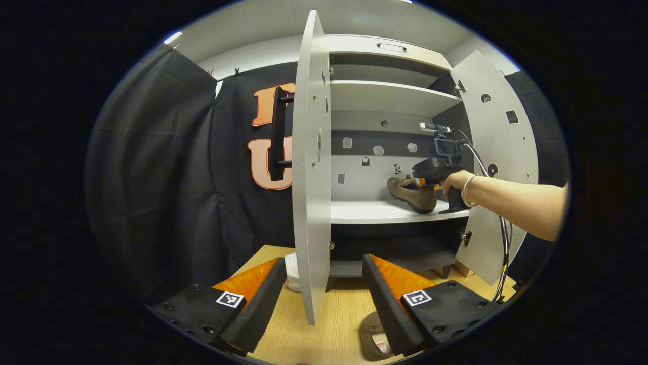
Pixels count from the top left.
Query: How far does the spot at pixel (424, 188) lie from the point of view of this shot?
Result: 40.9 cm
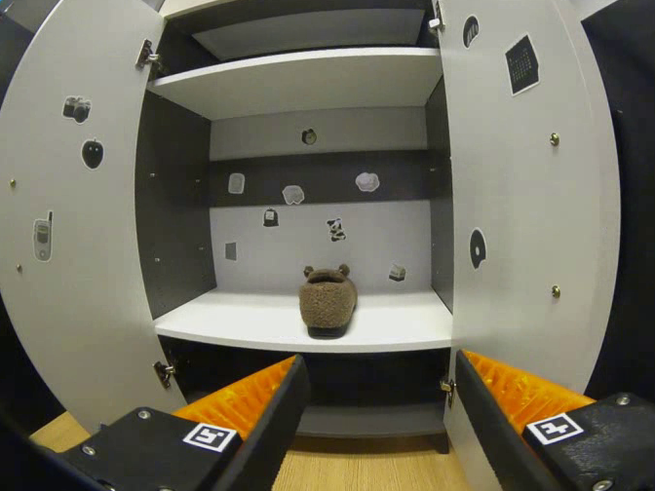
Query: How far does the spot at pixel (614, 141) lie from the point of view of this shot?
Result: 9.7 cm
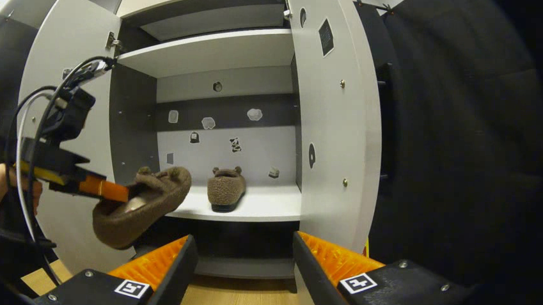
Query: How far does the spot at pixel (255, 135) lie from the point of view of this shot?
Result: 70.4 cm
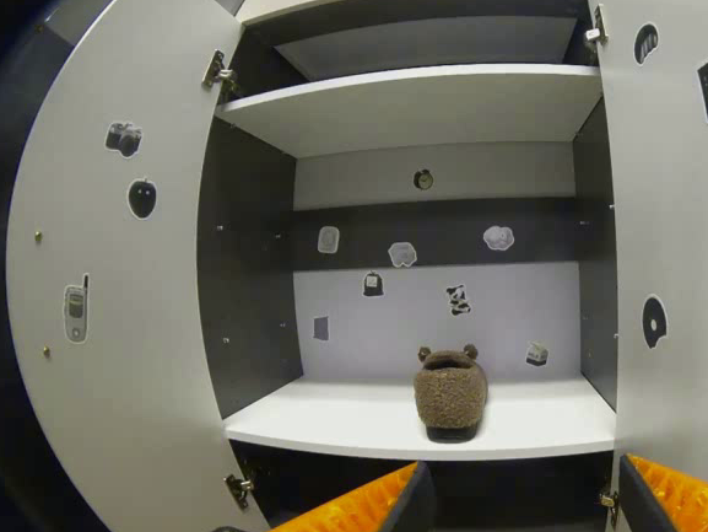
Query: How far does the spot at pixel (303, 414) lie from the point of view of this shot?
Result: 52.2 cm
